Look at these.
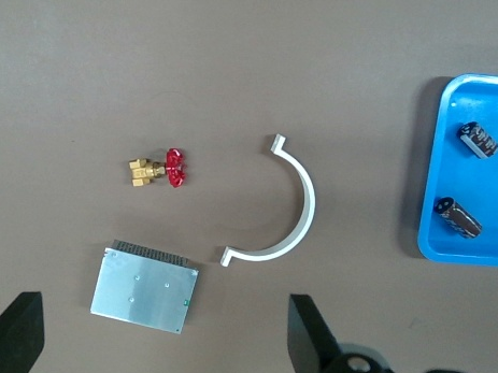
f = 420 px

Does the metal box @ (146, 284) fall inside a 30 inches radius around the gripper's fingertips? yes
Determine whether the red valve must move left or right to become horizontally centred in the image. right
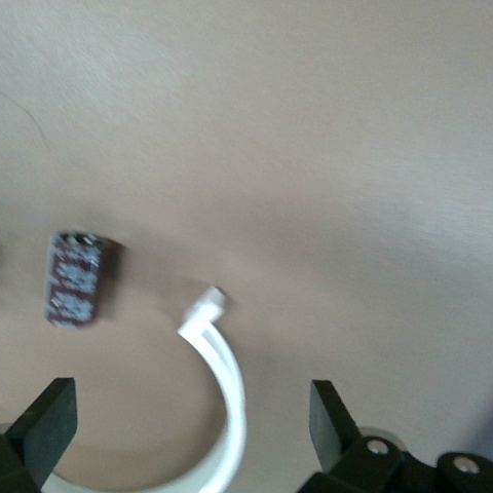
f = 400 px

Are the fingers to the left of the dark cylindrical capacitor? no
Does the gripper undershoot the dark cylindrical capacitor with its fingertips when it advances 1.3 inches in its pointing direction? yes
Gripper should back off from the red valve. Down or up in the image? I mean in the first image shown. down
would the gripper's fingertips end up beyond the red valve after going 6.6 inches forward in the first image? no
